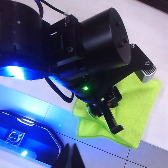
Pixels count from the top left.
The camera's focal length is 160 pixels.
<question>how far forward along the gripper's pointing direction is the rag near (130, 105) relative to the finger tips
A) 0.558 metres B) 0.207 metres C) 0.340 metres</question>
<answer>B</answer>
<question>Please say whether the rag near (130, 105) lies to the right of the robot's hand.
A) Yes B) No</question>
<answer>A</answer>
